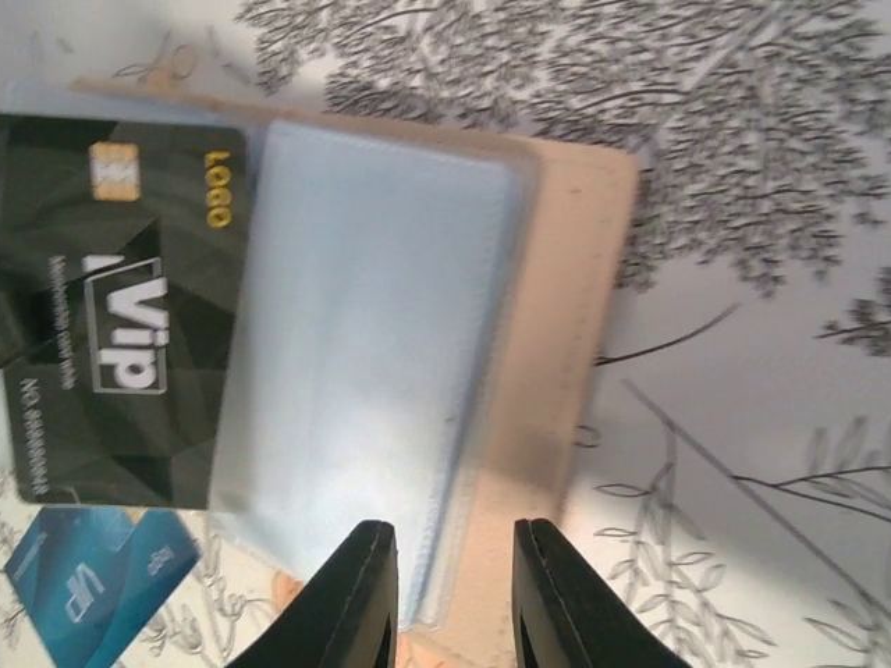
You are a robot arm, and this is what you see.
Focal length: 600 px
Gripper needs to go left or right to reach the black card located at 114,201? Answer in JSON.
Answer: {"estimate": "left"}
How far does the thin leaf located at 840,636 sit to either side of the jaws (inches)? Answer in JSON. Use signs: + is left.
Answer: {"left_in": -2.4}
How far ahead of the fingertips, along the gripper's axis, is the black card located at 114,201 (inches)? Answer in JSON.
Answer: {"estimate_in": 1.9}
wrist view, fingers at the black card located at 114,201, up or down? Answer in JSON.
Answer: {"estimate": "up"}
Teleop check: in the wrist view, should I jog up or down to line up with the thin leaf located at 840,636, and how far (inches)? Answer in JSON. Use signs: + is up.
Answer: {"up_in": -0.5}
